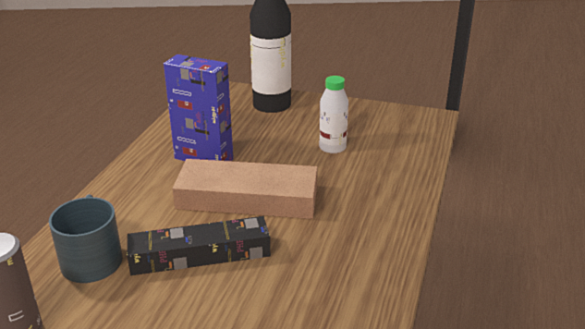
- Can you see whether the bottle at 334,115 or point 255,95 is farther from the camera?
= point 255,95
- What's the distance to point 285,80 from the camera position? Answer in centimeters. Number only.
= 119.2
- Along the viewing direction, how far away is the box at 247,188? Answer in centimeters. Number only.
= 93.2
